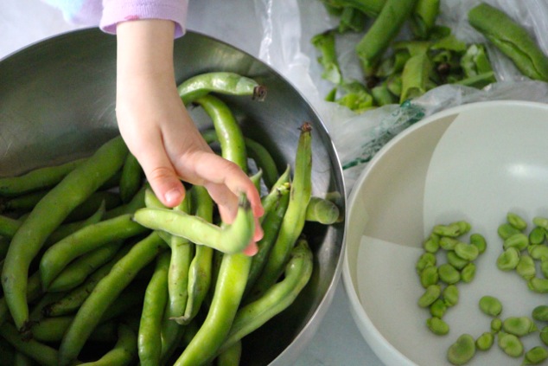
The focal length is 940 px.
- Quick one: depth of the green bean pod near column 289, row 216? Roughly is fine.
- 61 centimeters
